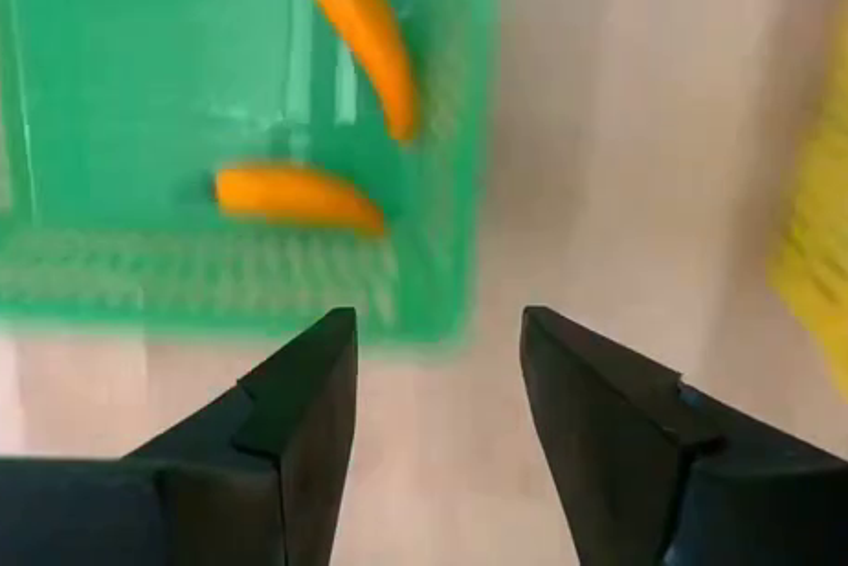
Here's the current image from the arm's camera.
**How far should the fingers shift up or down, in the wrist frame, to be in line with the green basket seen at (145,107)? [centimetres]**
Up 3.2 centimeters.

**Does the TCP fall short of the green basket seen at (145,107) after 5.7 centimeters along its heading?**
Yes.

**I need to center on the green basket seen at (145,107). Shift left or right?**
Left.

